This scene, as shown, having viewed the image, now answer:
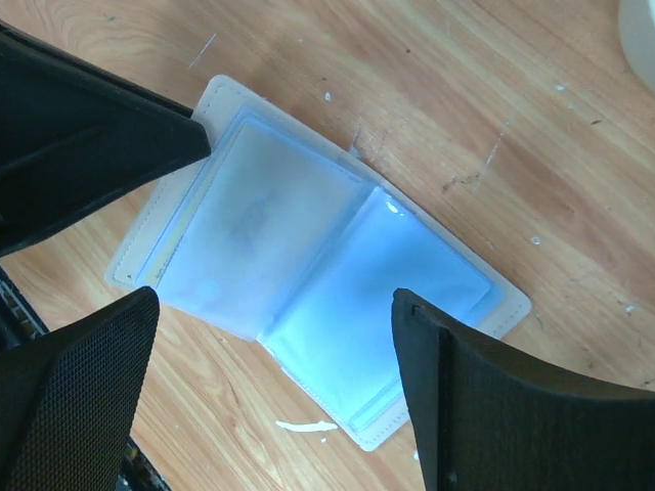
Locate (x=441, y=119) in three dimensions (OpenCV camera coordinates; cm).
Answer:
(4.6, -5.1, 18.1)

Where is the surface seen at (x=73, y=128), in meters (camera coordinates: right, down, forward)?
(-0.080, -0.037, 0.131)

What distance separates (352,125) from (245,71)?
0.197ft

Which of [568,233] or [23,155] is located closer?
[23,155]

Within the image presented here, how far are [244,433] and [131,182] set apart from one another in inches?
6.18

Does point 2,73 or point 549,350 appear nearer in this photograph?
point 2,73

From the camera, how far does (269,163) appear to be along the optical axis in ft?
0.569

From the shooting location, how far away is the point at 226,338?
0.769ft

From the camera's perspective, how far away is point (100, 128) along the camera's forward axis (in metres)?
0.136

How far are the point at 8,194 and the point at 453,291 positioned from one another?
16.4 centimetres

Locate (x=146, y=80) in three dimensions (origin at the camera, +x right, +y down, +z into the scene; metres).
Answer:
(-0.096, -0.088, 0.226)

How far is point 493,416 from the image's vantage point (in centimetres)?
7.8

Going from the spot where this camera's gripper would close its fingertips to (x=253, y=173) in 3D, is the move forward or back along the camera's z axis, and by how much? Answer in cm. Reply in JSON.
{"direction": "forward", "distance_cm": 2.5}

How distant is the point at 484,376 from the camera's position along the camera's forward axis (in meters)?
0.081

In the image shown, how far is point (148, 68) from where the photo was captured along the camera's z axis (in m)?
0.224

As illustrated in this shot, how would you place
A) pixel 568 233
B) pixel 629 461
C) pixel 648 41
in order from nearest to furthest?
pixel 629 461 < pixel 648 41 < pixel 568 233

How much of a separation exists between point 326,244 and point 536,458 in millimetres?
141

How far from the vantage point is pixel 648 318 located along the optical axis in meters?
0.169

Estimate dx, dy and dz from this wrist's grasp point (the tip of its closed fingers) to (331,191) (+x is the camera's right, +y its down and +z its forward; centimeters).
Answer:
(1.9, -4.1, 3.9)

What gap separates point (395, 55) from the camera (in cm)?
18.3

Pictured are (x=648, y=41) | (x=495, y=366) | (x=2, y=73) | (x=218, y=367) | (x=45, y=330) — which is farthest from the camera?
(x=45, y=330)

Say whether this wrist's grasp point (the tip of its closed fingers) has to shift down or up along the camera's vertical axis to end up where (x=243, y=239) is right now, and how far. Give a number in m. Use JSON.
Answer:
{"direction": "up", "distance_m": 0.021}

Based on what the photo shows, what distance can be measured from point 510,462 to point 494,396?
0.010 metres

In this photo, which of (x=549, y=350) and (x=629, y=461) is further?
(x=549, y=350)

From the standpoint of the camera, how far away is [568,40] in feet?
0.534

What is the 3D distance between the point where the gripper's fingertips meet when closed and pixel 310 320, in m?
0.063

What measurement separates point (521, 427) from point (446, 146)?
0.437ft
